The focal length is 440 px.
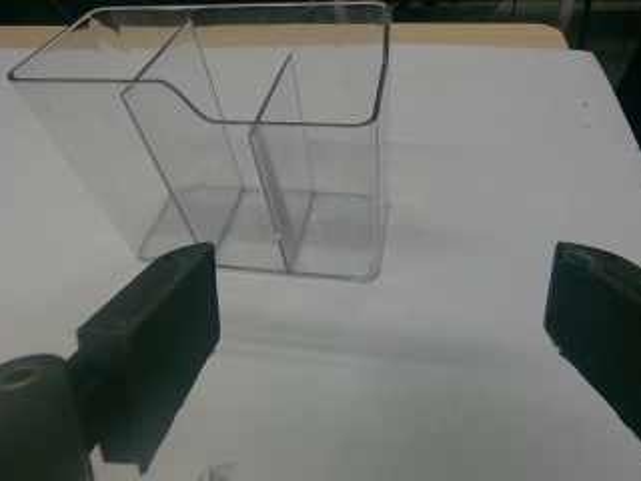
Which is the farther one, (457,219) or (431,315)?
(457,219)

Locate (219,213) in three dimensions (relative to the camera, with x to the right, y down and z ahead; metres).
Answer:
(-0.042, -0.011, 0.183)

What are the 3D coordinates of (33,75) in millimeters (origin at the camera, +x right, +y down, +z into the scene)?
(-105, -60, 163)

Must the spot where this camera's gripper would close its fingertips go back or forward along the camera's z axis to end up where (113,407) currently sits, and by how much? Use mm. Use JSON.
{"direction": "back", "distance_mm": 47}

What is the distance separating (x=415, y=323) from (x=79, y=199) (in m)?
0.214

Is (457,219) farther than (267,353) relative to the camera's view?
Yes

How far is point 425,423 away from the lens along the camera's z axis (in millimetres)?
161

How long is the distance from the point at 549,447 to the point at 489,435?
0.021 m

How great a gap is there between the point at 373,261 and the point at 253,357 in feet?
0.220

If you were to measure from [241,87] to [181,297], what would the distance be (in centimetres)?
15.6

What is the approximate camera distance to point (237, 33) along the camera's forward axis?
19.1 cm

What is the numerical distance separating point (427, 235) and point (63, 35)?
0.589ft

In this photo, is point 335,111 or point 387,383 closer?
point 387,383

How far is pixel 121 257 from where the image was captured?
235 millimetres

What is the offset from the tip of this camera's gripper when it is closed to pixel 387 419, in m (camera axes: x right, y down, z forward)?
(0.011, 0.062, 0.052)

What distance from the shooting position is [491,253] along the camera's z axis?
208 millimetres

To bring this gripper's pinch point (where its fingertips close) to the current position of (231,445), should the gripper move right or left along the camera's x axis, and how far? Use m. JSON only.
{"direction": "left", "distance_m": 0.048}

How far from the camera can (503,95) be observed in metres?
0.292

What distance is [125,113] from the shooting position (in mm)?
152

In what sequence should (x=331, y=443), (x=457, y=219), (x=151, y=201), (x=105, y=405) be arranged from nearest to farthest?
(x=105, y=405) → (x=331, y=443) → (x=151, y=201) → (x=457, y=219)

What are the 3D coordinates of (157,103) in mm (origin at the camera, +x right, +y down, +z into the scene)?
(-54, -45, 146)

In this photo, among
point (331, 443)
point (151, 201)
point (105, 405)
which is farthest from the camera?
point (151, 201)

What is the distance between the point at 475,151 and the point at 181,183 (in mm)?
173

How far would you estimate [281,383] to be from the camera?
0.587ft

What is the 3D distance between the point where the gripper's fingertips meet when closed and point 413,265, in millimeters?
102

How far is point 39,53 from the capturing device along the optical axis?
16.6 centimetres

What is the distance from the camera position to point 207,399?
17.8cm
